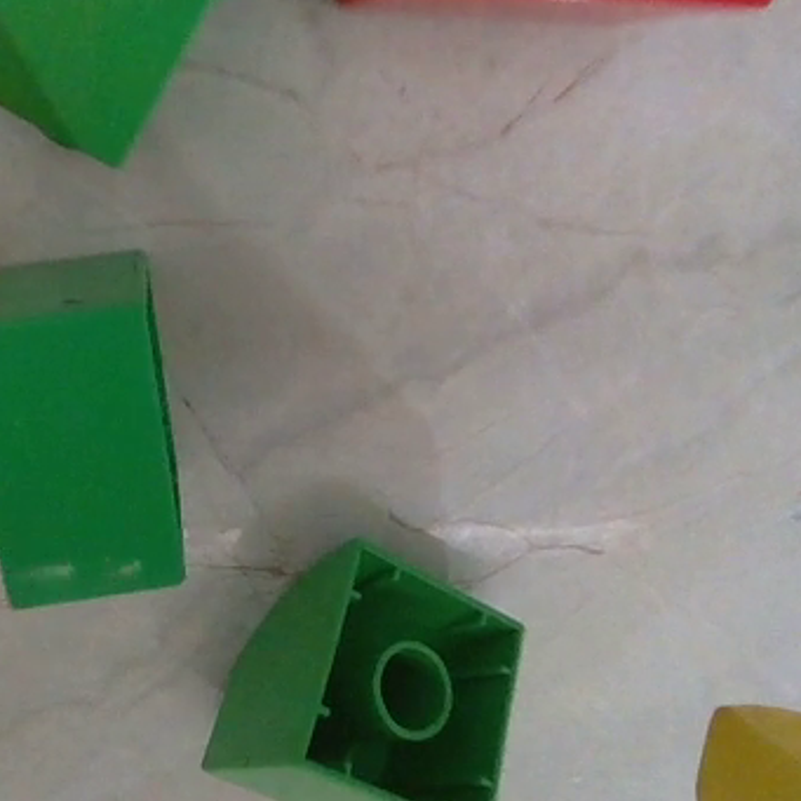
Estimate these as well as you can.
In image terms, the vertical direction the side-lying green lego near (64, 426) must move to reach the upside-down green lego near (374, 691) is down.
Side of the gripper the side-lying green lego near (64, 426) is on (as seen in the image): left
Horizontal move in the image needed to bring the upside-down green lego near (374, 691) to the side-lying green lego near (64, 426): left.
